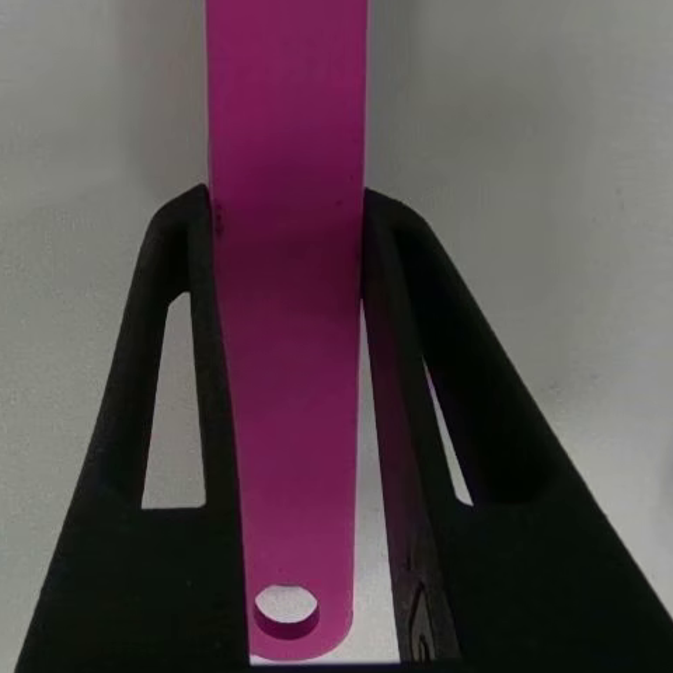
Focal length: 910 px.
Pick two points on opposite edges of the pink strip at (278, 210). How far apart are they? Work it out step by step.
Real span ≈ 1.8 cm
Opposite edges: (215, 210), (361, 210)
Span in pixels = 361 - 215 = 146 px
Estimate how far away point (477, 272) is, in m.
0.131
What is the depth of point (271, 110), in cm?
10.7
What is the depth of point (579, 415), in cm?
13.9
